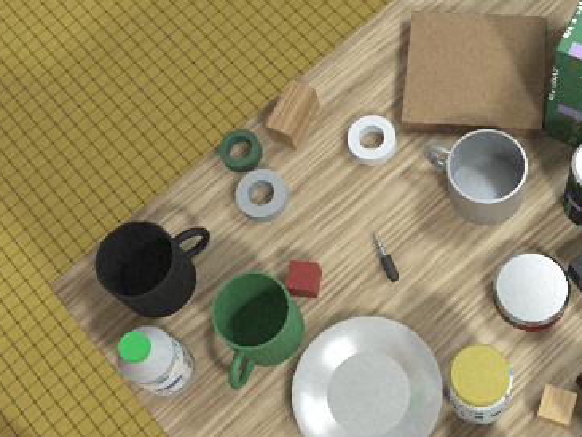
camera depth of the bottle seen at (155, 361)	1.02m
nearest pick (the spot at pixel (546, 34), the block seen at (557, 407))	the block seen at (557, 407)
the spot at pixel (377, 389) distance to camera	1.07m
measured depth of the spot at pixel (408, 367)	1.07m
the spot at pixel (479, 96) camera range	1.14m
